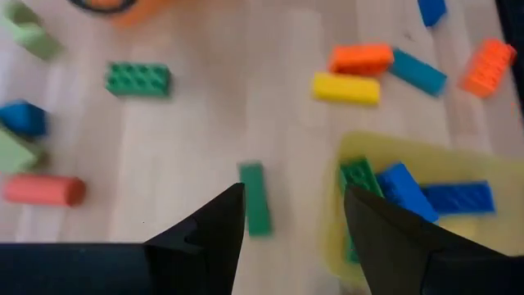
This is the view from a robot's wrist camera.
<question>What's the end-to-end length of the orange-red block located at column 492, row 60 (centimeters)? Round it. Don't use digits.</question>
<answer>seven centimetres</answer>
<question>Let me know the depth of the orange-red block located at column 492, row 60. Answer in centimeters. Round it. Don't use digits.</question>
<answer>thirty-one centimetres</answer>
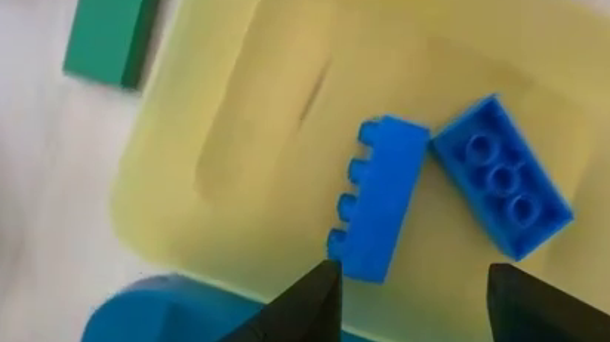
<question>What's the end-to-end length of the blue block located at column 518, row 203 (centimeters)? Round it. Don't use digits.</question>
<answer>six centimetres</answer>
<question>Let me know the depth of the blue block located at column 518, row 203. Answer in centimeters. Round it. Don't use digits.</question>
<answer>twenty centimetres</answer>
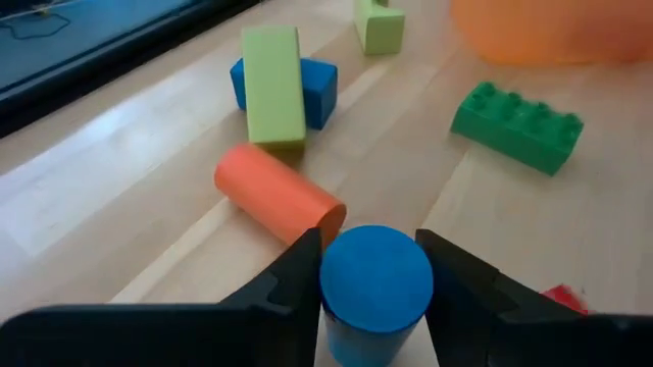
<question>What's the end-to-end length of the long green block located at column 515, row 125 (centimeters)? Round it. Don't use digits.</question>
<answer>six centimetres</answer>
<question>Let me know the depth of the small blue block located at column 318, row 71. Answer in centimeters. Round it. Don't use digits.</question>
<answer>twenty centimetres</answer>
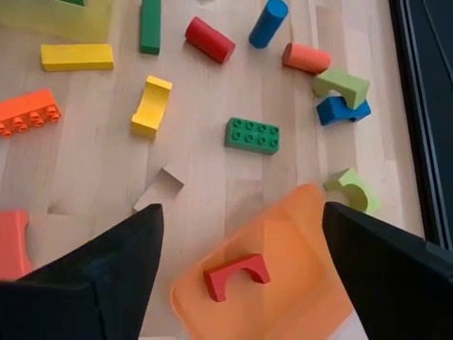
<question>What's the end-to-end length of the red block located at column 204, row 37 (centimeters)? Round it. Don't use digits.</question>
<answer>six centimetres</answer>
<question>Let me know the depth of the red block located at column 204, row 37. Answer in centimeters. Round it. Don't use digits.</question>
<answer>thirty-eight centimetres</answer>
